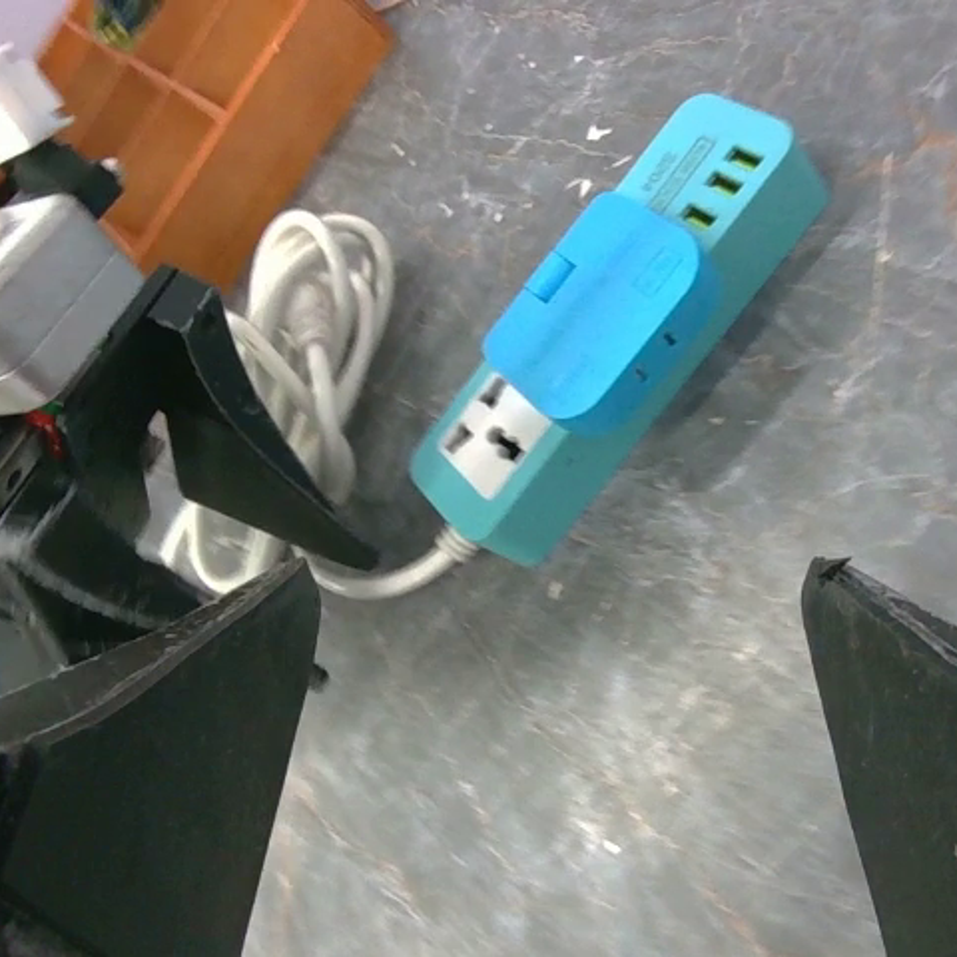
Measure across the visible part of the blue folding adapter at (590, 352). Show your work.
True size ≈ 15.8 cm
Opposite edges: (452, 528), (775, 117)
Apparent size = √((775 − 452)² + (528 − 117)²) = 523 px
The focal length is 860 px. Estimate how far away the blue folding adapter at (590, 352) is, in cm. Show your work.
Depth = focal length × true size / apparent size = 860 × 15.8 / 523 = 26.0 cm
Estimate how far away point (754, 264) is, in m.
0.27
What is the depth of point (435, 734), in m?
0.29
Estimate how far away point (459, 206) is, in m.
0.37
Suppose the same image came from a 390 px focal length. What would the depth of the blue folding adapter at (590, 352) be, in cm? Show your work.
Depth = focal length × true size / apparent size = 390 × 15.8 / 523 = 11.8 cm
